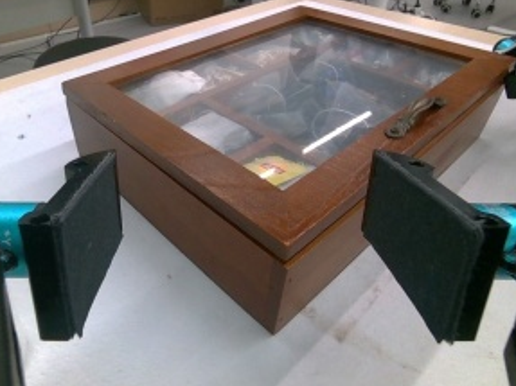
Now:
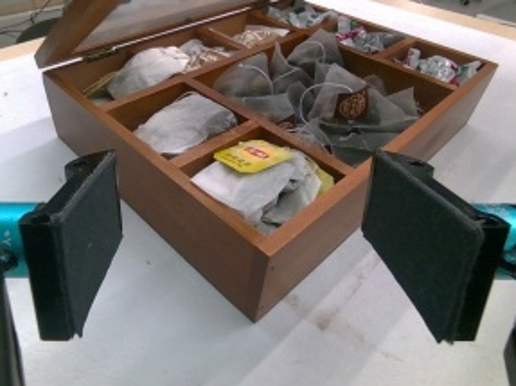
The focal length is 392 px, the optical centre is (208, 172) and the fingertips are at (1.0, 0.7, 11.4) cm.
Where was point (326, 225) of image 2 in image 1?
[340, 237]
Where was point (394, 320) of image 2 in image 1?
[411, 332]
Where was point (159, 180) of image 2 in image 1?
[177, 195]
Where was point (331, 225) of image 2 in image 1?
[346, 238]
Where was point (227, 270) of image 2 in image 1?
[245, 281]
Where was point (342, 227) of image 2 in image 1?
[356, 240]
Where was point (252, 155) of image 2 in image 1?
[268, 170]
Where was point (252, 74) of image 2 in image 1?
[266, 92]
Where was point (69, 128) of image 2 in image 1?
[90, 147]
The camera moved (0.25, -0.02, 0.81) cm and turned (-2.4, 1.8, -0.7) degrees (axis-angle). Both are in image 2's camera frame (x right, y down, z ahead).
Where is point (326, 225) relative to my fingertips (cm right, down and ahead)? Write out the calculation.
In image 1: (340, 237)
Lens distortion: small
Corrected for the turn = (340, 237) rotated by (2.4, -1.8, 0.7) degrees = (325, 221)
Parallax in y = 221 - 225 = -4 px, too small to triangulate
Depth by eye ≈ 17.5 cm
Right of the camera = (x - centre x) · depth / focal length = (326 - 208) · 17.5 / 392 = 5.3 cm
Down from the camera = (y - centre y) · depth / focal length = (225 - 172) · 17.5 / 392 = 2.4 cm
Offset = (right, down, depth) - fingertips = (5.3, 2.4, 17.5) - (1.0, 0.7, 11.4) = (4.3, 1.7, 6.1) cm
If I closed now, would that point be between the fingertips? no
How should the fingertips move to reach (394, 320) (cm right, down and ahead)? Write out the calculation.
In image 1: (411, 332)
Lens distortion: small
Corrected for the turn = (411, 332) rotated by (2.4, -1.8, 0.7) degrees = (391, 313)
Parallax in y = 313 - 320 = -7 px, too small to triangulate
Depth by eye ≈ 18.3 cm
Right of the camera = (x - centre x) · depth / focal length = (394 - 208) · 18.3 / 392 = 8.7 cm
Down from the camera = (y - centre y) · depth / focal length = (320 - 172) · 18.3 / 392 = 6.9 cm
Offset = (right, down, depth) - fingertips = (8.7, 6.9, 18.3) - (1.0, 0.7, 11.4) = (7.7, 6.2, 6.9) cm
If I closed now, would that point be between the fingertips? no
